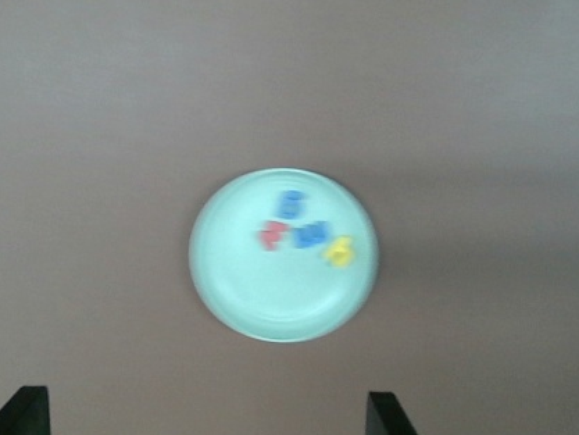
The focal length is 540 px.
### From this vantage point, how far off is the spot at (65, 179)? Roughly is fine.
approx. 24 inches

### Can you estimate how far the spot at (78, 412) is from the spot at (221, 427)? Roughly is fine.
approx. 7 inches

### distance from camera to the spot at (360, 417)? Roughly is fine.
approx. 26 inches

### How far apart are the spot at (360, 417) and the spot at (140, 387) in real space, point to point? Roughly is fine.
approx. 11 inches

### is the spot at (157, 159) further away than 39 inches from cam
no

### What's the distance to the spot at (140, 387) from the camera position? Roughly is fine.
approx. 26 inches

### How far back from the lens is the spot at (221, 427)? Roughly is fine.
approx. 26 inches

